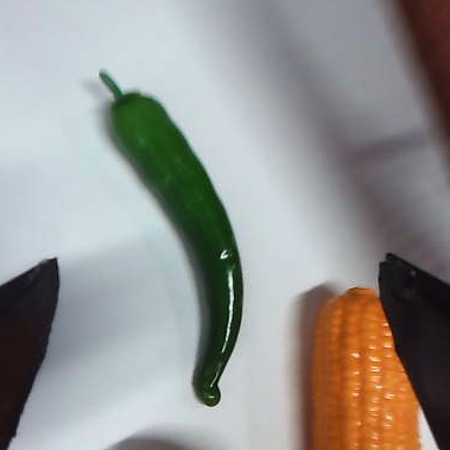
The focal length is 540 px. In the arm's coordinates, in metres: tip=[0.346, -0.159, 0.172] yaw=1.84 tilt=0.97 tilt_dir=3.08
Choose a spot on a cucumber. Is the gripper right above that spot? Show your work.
Cucumber: pixel (183, 191)
Going straight down, the gripper lands at: (88, 374)
Error right in the image ≈ 0.034 m
Error up in the image ≈ 0.089 m
Image right, in the arm's axes = (cos(yaw), sin(yaw)) = (cos(1.84), sin(1.84)) = (-0.266, 0.964)
Image up, in the arm's axes = (-sin(yaw), cos(yaw)) = (-0.964, -0.266)
Move = error right × image right + error up × image up = 0.034 × (-0.266, 0.964) + 0.089 × (-0.964, -0.266) = (-0.095, 0.009) m
Goal = tip + move = (0.346, -0.159) + (-0.095, 0.009) = (0.251, -0.150) m
Distance to move = √((-0.095)² + 0.009²) = 0.095 m
Lined up (within 0.02 m)? 0.095 ≥ 0.02, so no
